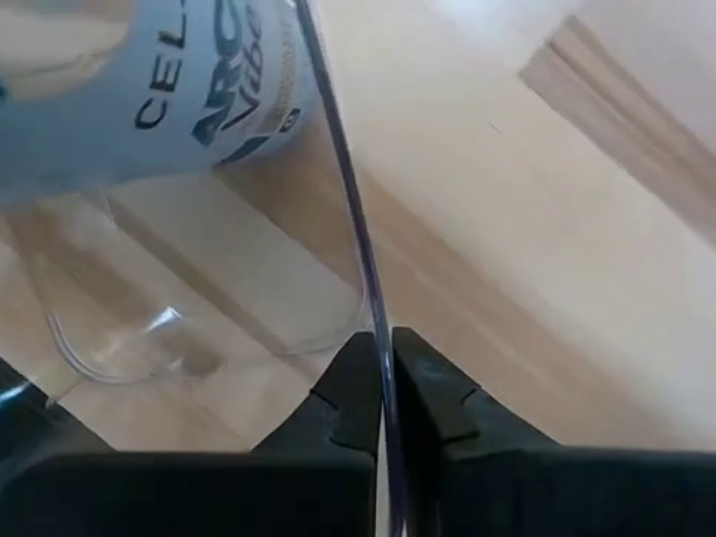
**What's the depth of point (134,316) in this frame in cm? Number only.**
19.5

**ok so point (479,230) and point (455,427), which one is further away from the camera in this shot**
point (479,230)

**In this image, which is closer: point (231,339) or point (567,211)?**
point (567,211)

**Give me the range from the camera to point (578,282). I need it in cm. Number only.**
16.8

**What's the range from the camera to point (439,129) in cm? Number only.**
15.8

